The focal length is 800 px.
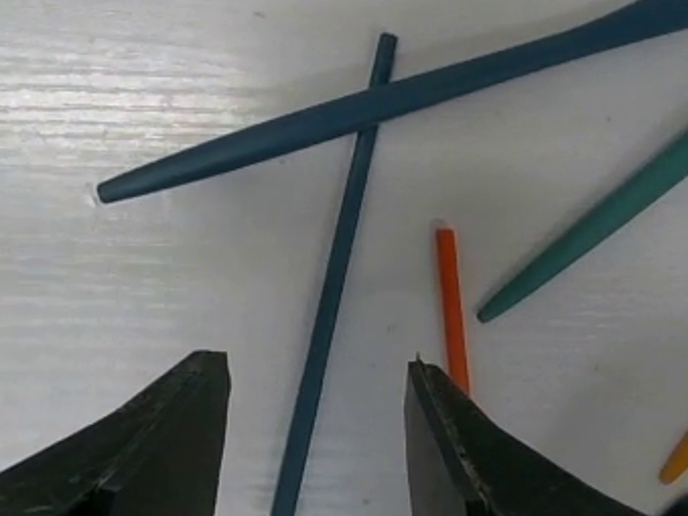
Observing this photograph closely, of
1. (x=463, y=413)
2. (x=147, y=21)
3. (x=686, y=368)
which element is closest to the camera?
(x=463, y=413)

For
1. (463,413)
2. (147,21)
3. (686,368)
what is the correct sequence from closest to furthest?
(463,413), (147,21), (686,368)

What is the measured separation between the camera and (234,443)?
0.204m

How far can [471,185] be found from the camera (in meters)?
0.193

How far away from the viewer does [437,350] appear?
20.1cm

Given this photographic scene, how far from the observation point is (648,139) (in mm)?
192

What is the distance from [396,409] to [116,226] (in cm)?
8.3

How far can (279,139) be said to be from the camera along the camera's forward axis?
187 mm

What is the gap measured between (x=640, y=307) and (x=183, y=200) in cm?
11.7

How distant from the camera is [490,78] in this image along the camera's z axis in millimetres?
186

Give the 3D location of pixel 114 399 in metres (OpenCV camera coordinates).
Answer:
(-0.058, 0.036, 0.201)

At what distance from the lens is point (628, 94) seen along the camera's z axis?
19.0 centimetres

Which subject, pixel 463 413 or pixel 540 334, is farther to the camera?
pixel 540 334

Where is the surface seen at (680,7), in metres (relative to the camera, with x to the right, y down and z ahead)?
(0.078, -0.058, 0.185)

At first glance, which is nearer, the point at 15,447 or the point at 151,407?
the point at 151,407

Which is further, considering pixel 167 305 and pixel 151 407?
pixel 167 305

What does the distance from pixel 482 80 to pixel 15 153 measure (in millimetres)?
111

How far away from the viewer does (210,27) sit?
185 millimetres

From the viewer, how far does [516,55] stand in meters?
0.185

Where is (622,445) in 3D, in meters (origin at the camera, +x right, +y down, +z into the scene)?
(0.073, 0.050, 0.208)

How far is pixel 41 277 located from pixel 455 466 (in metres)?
0.137

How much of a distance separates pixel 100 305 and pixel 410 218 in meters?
0.079

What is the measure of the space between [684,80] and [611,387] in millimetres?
78
